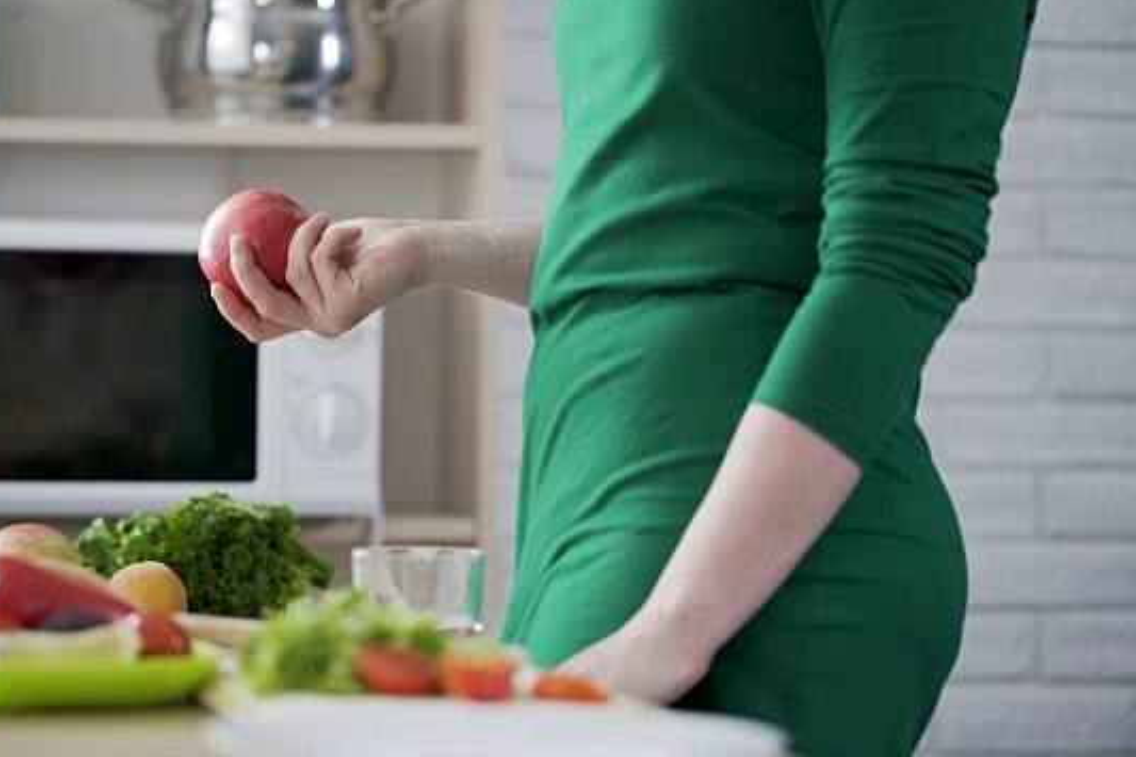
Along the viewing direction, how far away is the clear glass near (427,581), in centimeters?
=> Roughly 212.1 cm from the viewpoint.
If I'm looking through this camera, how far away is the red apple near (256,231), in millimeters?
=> Approximately 2333 mm.
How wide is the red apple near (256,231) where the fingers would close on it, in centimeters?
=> It's about 7.7 cm across.
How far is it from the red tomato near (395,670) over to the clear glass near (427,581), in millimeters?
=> Around 408 mm, point to point.
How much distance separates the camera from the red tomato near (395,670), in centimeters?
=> I'd say 171.4 cm.
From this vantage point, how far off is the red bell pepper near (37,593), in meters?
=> Approximately 1.856 m.
